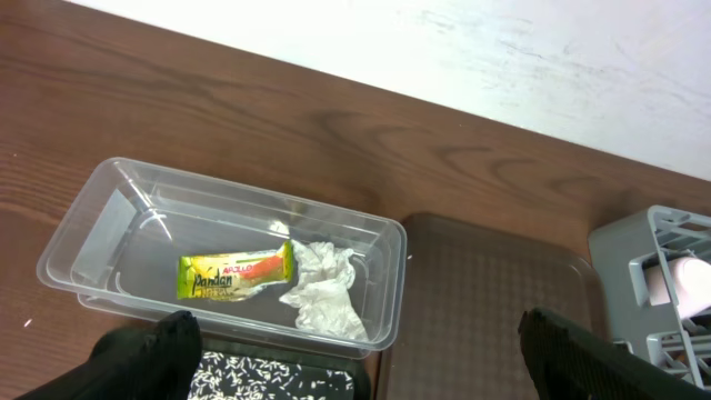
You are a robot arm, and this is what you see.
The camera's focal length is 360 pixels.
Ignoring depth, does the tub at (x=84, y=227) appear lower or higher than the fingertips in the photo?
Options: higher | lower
higher
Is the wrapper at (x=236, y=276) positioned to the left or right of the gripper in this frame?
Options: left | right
left
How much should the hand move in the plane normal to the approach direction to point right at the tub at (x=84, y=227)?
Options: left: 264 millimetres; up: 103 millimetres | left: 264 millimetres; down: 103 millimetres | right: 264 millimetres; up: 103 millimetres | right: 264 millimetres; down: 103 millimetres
left: 264 millimetres; down: 103 millimetres
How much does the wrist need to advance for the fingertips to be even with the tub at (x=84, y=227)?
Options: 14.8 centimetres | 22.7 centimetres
22.7 centimetres
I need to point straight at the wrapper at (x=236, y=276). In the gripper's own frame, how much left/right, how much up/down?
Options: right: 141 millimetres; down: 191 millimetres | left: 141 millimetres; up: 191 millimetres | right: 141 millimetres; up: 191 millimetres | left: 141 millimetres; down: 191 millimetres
left: 141 millimetres; down: 191 millimetres
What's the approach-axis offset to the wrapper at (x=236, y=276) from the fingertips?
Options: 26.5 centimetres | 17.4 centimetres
26.5 centimetres
